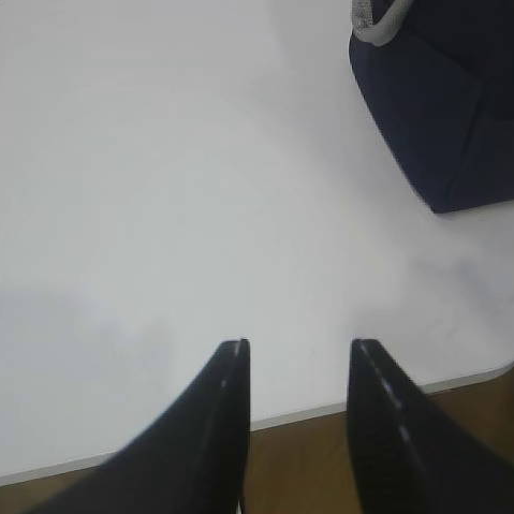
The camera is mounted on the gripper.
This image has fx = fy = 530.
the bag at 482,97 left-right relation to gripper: Right
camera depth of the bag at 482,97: 325 millimeters
